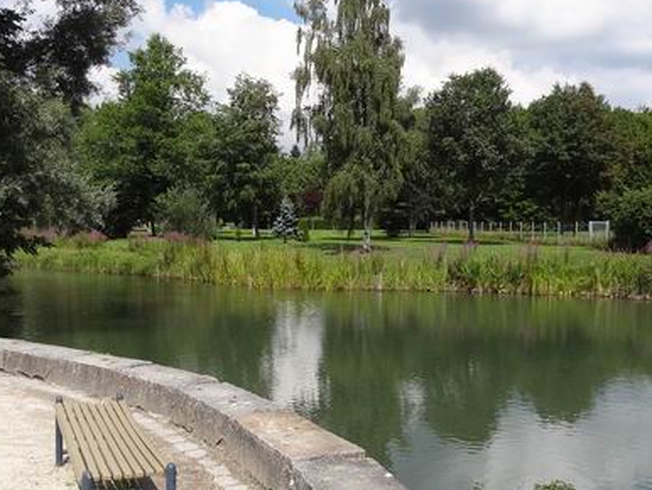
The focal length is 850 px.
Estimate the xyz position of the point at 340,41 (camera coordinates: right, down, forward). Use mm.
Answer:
(524, -7478, 31793)

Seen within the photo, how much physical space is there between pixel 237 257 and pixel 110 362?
2047 cm

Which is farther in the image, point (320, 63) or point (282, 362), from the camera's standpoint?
point (320, 63)

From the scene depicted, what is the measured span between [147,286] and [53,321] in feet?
29.2

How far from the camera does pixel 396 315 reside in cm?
2076

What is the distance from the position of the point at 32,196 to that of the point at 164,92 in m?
34.9

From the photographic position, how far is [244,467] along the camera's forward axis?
18.1 feet

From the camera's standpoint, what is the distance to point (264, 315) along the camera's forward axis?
20.5 metres

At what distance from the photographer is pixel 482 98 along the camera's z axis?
40235mm

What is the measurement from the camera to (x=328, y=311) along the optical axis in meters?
21.3

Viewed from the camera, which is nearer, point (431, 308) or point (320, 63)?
point (431, 308)

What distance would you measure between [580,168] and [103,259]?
90.2 ft

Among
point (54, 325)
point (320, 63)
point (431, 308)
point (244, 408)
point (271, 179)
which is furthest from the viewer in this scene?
point (271, 179)

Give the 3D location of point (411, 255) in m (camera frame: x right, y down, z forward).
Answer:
(2.88, 0.39, 28.65)

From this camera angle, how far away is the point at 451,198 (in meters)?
52.2

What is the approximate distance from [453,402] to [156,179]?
37884 millimetres

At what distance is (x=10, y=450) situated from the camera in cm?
574

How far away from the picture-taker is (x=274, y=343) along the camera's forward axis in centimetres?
1638

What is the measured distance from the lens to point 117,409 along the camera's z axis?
5518 millimetres

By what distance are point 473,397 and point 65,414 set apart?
7.48 metres

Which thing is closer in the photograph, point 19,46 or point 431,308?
point 19,46

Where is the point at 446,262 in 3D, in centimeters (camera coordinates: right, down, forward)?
(367, 55, 2580)

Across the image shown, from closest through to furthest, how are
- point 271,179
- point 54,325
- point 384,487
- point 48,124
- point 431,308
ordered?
point 384,487 < point 48,124 < point 54,325 < point 431,308 < point 271,179
